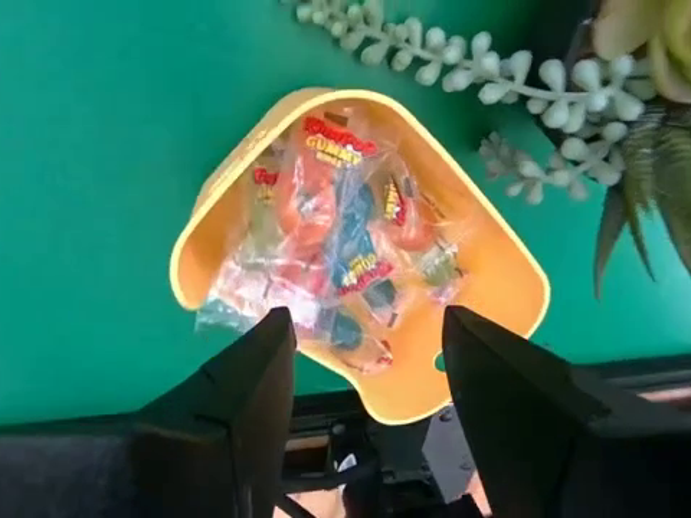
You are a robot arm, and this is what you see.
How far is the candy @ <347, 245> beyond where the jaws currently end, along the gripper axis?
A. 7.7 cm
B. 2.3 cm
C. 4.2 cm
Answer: A.
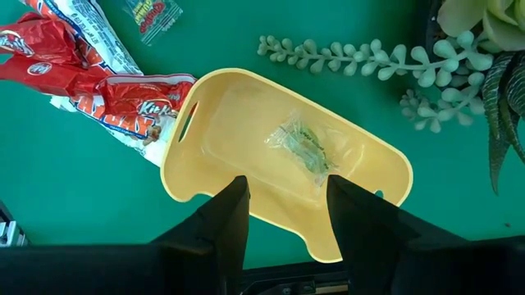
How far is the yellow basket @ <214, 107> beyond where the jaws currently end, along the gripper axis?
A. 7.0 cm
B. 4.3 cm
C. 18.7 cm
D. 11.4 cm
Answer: D.
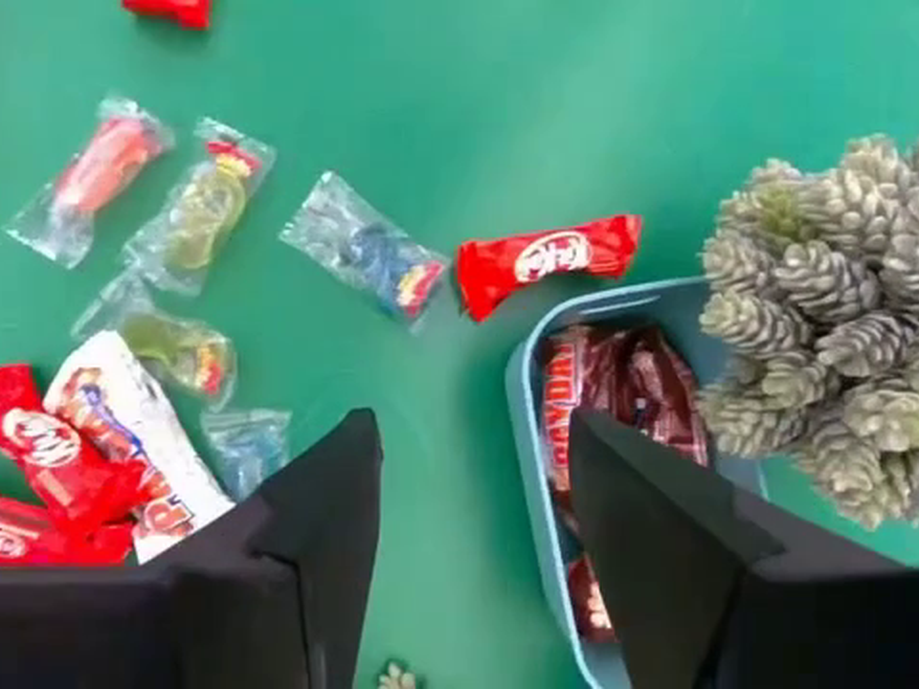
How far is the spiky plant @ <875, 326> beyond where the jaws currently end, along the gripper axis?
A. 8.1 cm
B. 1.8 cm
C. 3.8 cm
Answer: A.
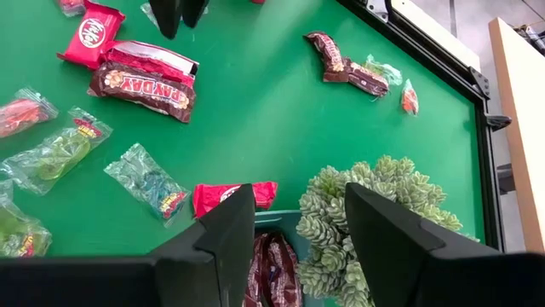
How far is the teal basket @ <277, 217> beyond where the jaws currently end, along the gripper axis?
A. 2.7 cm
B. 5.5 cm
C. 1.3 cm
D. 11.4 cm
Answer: D.
